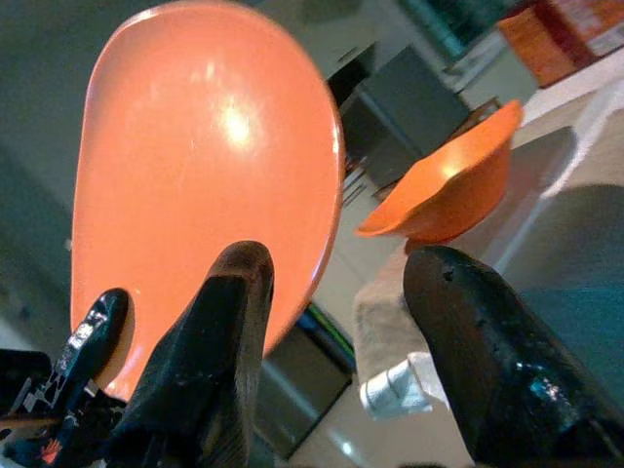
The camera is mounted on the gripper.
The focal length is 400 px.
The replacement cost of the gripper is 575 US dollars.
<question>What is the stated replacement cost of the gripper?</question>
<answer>575 US dollars</answer>
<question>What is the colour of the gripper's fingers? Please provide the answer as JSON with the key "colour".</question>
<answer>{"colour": "black"}</answer>
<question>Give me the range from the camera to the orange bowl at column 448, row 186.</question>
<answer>13.7 inches</answer>
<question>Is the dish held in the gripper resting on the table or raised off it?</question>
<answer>The dish held in the gripper is raised off the table.</answer>
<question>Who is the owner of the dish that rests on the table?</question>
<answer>The photo does not show this.</answer>
